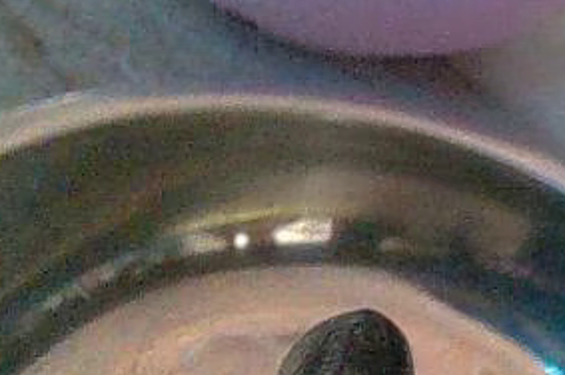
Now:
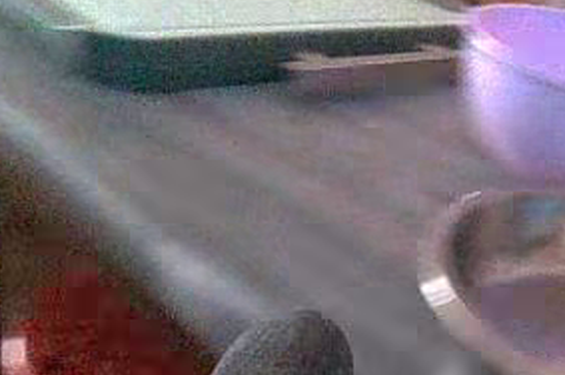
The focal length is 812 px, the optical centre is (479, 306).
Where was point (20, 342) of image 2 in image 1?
out of view
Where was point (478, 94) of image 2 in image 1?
out of view
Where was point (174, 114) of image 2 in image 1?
out of view
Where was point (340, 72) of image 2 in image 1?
out of view
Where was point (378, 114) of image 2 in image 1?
out of view
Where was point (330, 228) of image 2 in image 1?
out of view
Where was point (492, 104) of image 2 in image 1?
out of view
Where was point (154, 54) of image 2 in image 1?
out of view
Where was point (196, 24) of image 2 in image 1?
out of view
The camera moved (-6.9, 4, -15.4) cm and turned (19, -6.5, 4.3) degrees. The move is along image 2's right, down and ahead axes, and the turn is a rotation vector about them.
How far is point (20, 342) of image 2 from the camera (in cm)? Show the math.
Same point in image 1: out of view, so can't triangulate
Depth ~ 56.2 cm
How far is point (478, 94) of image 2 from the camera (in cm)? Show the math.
Same point in image 1: out of view, so can't triangulate
Depth ~ 30.4 cm
